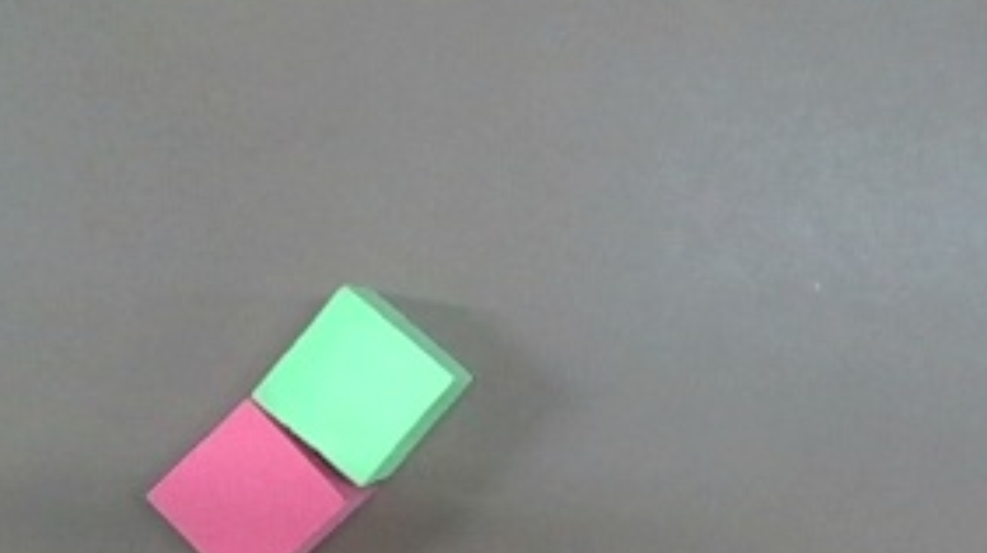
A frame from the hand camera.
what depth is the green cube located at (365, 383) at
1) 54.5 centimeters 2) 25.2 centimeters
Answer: 1)
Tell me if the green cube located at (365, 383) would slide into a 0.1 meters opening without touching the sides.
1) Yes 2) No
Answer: 1)
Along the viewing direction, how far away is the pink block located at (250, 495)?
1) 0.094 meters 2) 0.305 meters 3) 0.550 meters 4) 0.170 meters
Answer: 3)
